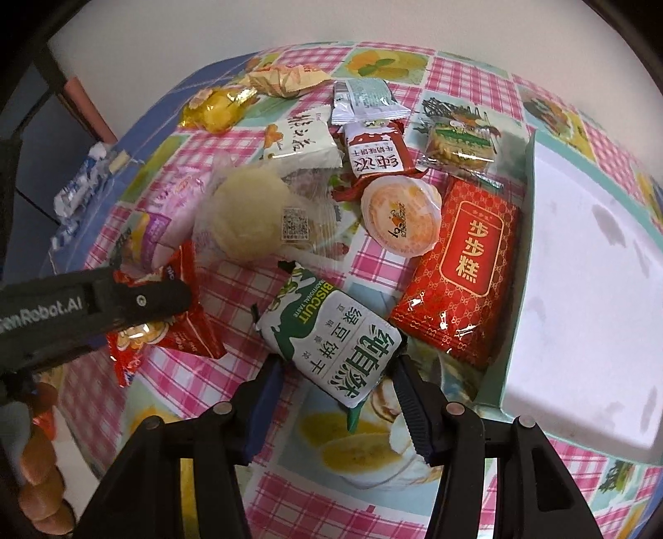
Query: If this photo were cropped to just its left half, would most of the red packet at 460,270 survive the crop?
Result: No.
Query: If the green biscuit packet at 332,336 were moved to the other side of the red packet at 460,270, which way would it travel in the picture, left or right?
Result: Right.
